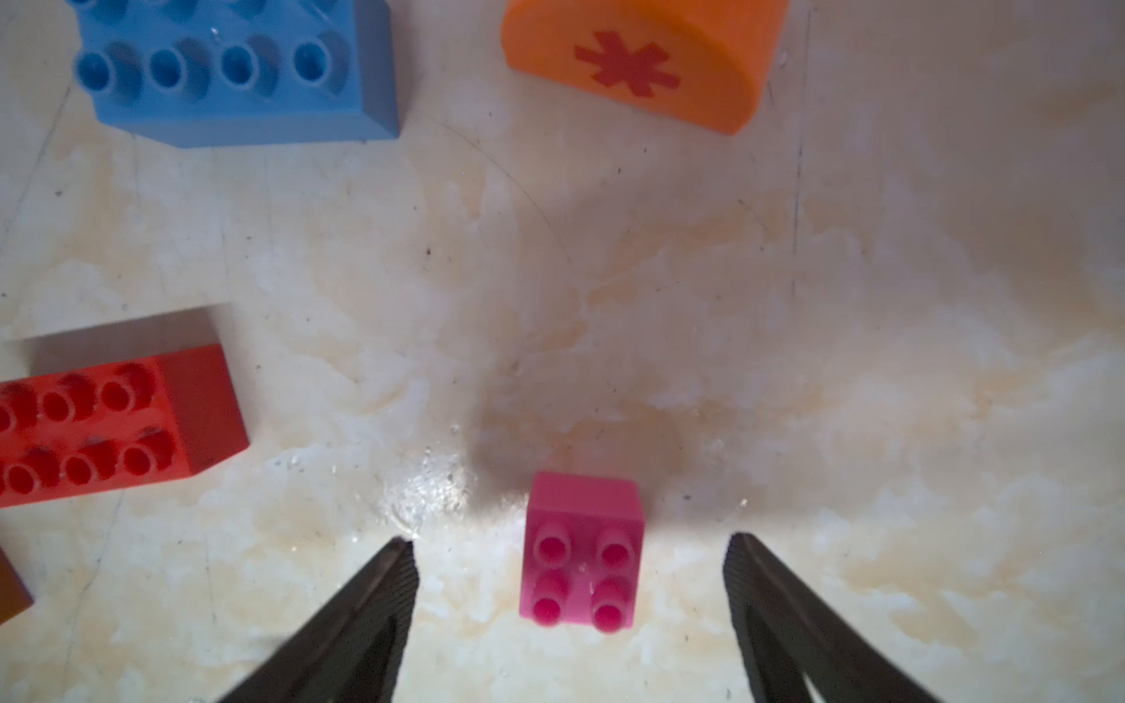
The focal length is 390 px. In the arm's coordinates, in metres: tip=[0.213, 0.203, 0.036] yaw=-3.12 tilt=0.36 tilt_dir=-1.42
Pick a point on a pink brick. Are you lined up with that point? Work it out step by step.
Pink brick: at (583, 535)
Spot straight below the gripper: (570, 542)
Gap right in the image ≈ 0.004 m
Gap up in the image ≈ 0.001 m
Image right, in the arm's axes = (cos(yaw), sin(yaw)) = (cos(-3.12), sin(-3.12)) = (-1.000, -0.022)
Image up, in the arm's axes = (-sin(yaw), cos(yaw)) = (0.022, -1.000)
Move = gap right × image right + gap up × image up = 0.004 × (-1.000, -0.022) + 0.001 × (0.022, -1.000) = (-0.004, -0.001) m
New position = tip + move = (0.213, 0.203) + (-0.004, -0.001) = (0.209, 0.202) m
Length of the move = √((-0.004)² + (-0.001)²) = 0.004 m
Lined up (within 0.02 m)? 0.004 < 0.02, so yes
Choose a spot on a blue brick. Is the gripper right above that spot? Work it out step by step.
Blue brick: at (193, 71)
Spot straight below the gripper: (570, 542)
Gap right in the image ≈ -0.090 m
Gap up in the image ≈ 0.110 m
Image right, in the arm's axes = (cos(yaw), sin(yaw)) = (cos(-3.12), sin(-3.12)) = (-1.000, -0.022)
Image up, in the arm's axes = (-sin(yaw), cos(yaw)) = (0.022, -1.000)
Move = gap right × image right + gap up × image up = -0.090 × (-1.000, -0.022) + 0.110 × (0.022, -1.000) = (0.092, -0.108) m
New position = tip + move = (0.213, 0.203) + (0.092, -0.108) = (0.305, 0.095) m
Length of the move = √(0.092² + (-0.108)²) = 0.142 m
Lined up (within 0.02 m)? 0.142 ≥ 0.02, so no
